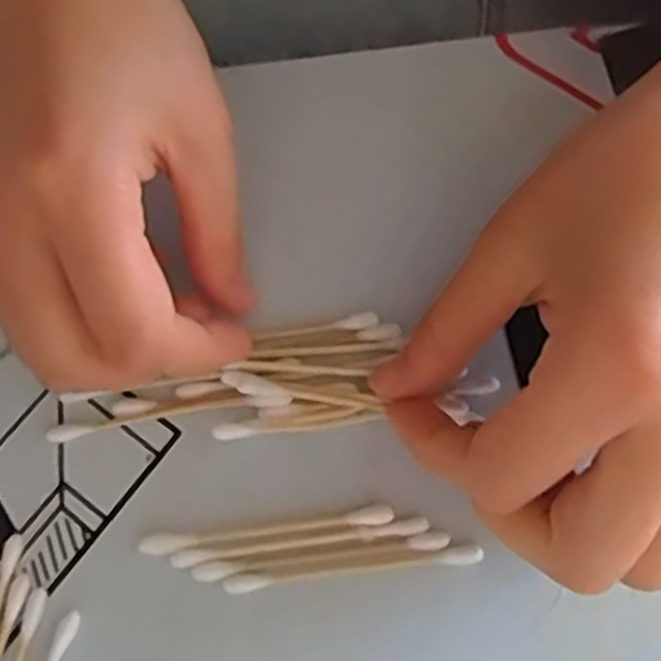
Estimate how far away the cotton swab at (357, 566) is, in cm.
22.1
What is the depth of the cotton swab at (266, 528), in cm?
22.4
